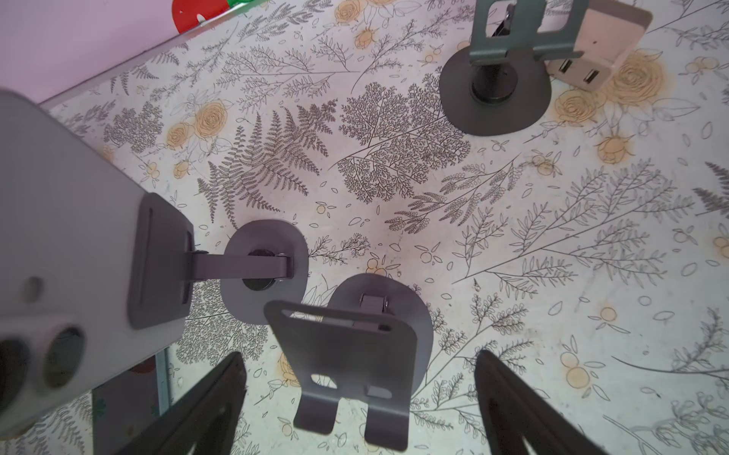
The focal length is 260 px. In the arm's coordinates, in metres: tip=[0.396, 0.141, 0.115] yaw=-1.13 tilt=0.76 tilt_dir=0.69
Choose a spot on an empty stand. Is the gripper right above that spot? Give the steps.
Empty stand: at (347, 355)
Where the gripper would land: (361, 361)
Error right in the picture ≈ -0.005 m
Error up in the picture ≈ 0.003 m
Picture right, in the arm's axes = (cos(yaw), sin(yaw)) = (cos(-1.13), sin(-1.13)) = (0.427, -0.904)
Picture up, in the arm's axes = (-sin(yaw), cos(yaw)) = (0.904, 0.427)
Move = error right × picture right + error up × picture up = -0.005 × (0.427, -0.904) + 0.003 × (0.904, 0.427) = (0.001, 0.006) m
Goal = tip + move = (0.396, 0.141) + (0.001, 0.006) = (0.397, 0.147) m
Length of the move = √(0.001² + 0.006²) = 0.006 m
Lined up (within 0.02 m)? 0.006 < 0.02, so yes
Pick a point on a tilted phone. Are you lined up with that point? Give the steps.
Tilted phone: at (59, 243)
Where the gripper would land: (361, 361)
Error right in the picture ≈ -0.074 m
Error up in the picture ≈ 0.037 m
Picture right, in the arm's axes = (cos(yaw), sin(yaw)) = (cos(-1.13), sin(-1.13)) = (0.427, -0.904)
Picture up, in the arm's axes = (-sin(yaw), cos(yaw)) = (0.904, 0.427)
Move = error right × picture right + error up × picture up = -0.074 × (0.427, -0.904) + 0.037 × (0.904, 0.427) = (0.002, 0.083) m
Goal = tip + move = (0.396, 0.141) + (0.002, 0.083) = (0.398, 0.224) m
Length of the move = √(0.002² + 0.083²) = 0.083 m
Lined up (within 0.02 m)? 0.083 ≥ 0.02, so no
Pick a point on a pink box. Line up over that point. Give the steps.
Pink box: at (591, 46)
Where the gripper would land: (361, 361)
Error right in the picture ≈ 0.149 m
Error up in the picture ≈ 0.177 m
Picture right, in the arm's axes = (cos(yaw), sin(yaw)) = (cos(-1.13), sin(-1.13)) = (0.427, -0.904)
Picture up, in the arm's axes = (-sin(yaw), cos(yaw)) = (0.904, 0.427)
Move = error right × picture right + error up × picture up = 0.149 × (0.427, -0.904) + 0.177 × (0.904, 0.427) = (0.224, -0.059) m
Goal = tip + move = (0.396, 0.141) + (0.224, -0.059) = (0.620, 0.082) m
Length of the move = √(0.224² + (-0.059)²) = 0.232 m
Already lined up (within 0.02 m)? 0.232 ≥ 0.02, so no
